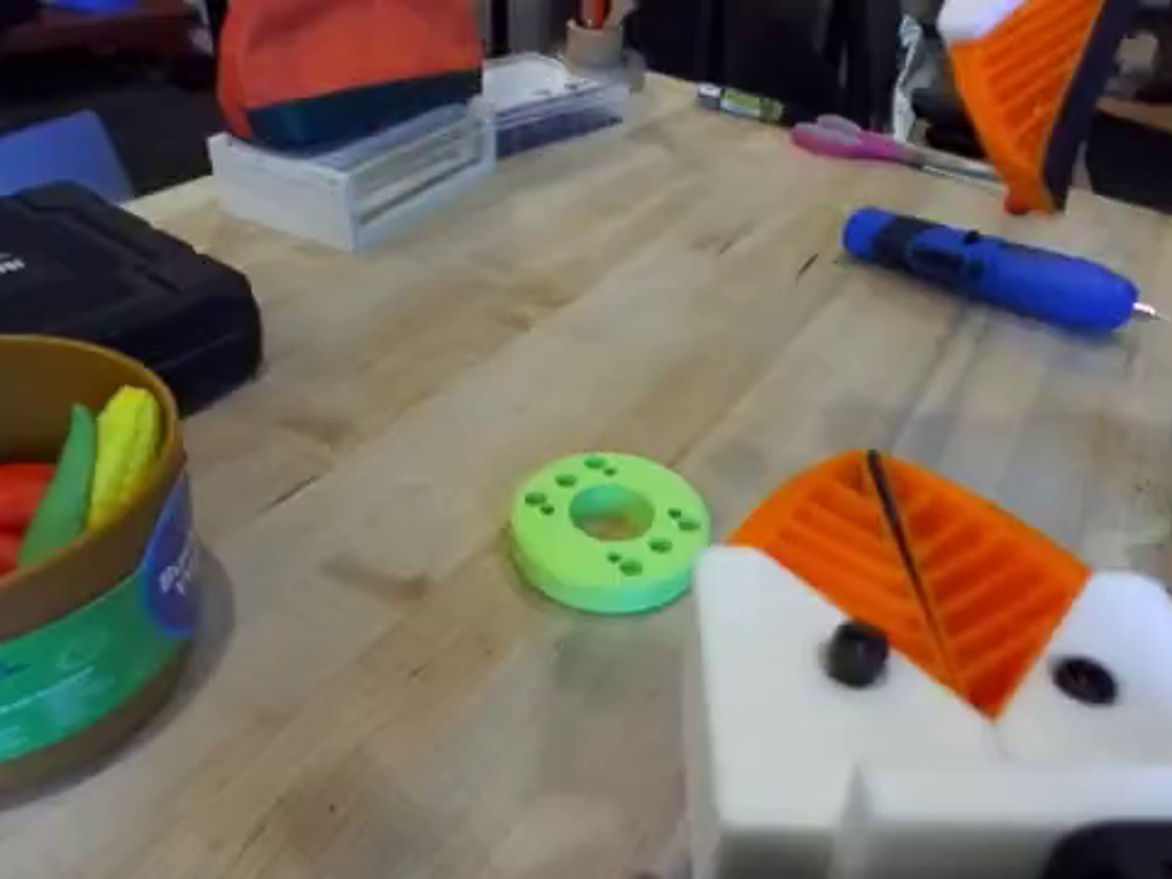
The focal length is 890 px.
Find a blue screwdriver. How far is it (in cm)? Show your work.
Position in the image: (992, 264)
Opposite edges: (846, 223), (1131, 312)
Apparent span = √((1131 - 846)² + (312 - 223)²) = 299 px
Actual span ≈ 20.2 cm
Depth = focal length · actual span / apparent span = 890 · 20.2 / 299 = 60.1 cm
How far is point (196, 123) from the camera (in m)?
2.81
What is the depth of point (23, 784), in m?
0.28
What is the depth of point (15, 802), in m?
0.28
